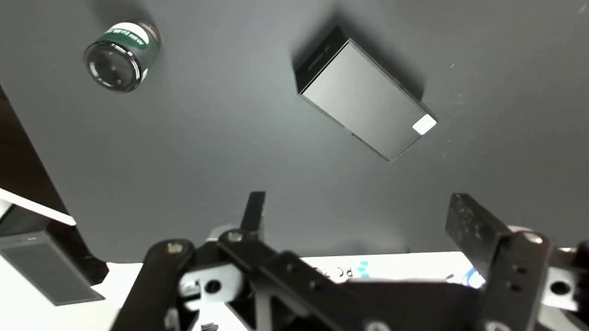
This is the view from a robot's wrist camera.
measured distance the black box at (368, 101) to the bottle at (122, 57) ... 12.7 in
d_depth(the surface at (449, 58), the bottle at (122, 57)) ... 6.2 in
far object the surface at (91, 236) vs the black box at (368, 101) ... the surface at (91, 236)
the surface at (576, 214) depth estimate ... 31.9 in
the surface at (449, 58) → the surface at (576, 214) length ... 22.9 in
